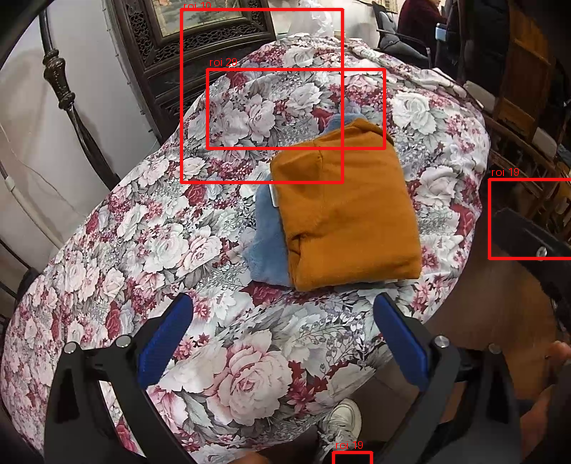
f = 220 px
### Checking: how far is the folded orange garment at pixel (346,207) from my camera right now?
12.0 inches

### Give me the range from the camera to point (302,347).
9.6 inches

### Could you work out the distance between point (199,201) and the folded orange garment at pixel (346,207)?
16.5 inches

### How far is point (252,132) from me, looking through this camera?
23.4 inches

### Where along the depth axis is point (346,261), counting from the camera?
10.9 inches

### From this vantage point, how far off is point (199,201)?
22.6 inches

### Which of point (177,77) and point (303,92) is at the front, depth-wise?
point (303,92)

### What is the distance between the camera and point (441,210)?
12.4 inches

